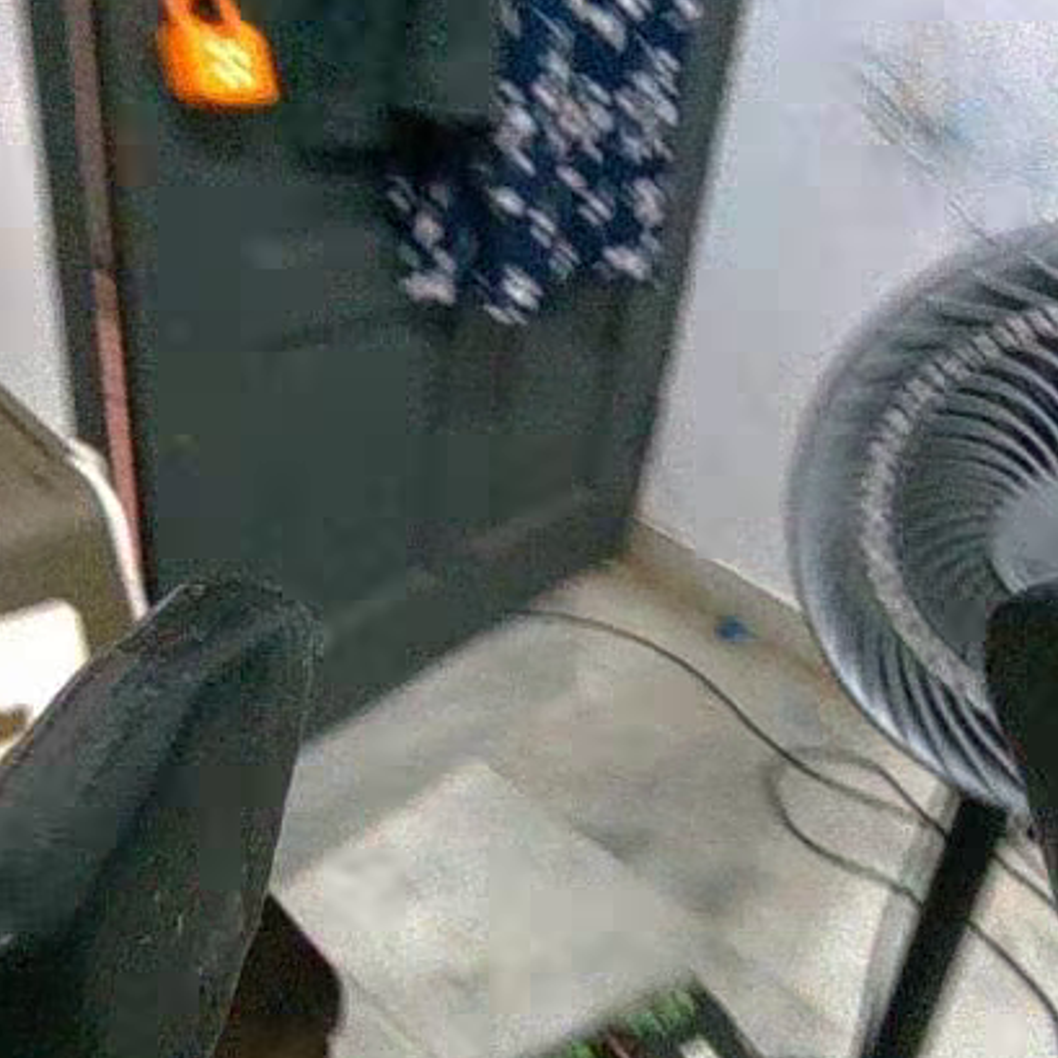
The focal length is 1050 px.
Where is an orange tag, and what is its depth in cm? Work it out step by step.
Location: (218, 45)
Edge pixels: (156, 40), (265, 40)
Span in pixels = 265 - 156 = 109 px
Real span ≈ 7.1 cm
Distance = focal length · real span / span in pixels = 1050 · 7.1 / 109 = 68.4 cm
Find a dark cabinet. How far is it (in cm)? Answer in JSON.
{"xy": [366, 327], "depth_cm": 95.5}
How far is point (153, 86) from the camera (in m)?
0.714
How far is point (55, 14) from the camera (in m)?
0.658
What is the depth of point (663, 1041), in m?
0.781
